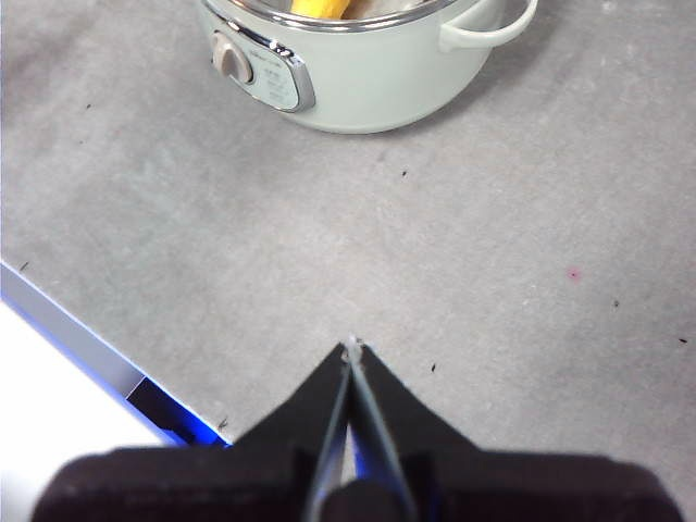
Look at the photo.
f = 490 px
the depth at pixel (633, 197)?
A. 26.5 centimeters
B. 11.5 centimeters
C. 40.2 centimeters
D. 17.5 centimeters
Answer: C. 40.2 centimeters
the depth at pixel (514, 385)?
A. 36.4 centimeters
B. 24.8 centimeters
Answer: A. 36.4 centimeters
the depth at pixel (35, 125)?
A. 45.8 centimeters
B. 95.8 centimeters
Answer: A. 45.8 centimeters
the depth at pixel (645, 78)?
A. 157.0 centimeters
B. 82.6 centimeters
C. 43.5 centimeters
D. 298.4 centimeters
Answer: C. 43.5 centimeters
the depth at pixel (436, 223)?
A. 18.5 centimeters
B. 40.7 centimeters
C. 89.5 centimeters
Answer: B. 40.7 centimeters
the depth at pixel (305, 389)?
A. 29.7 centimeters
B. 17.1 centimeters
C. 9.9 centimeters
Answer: C. 9.9 centimeters
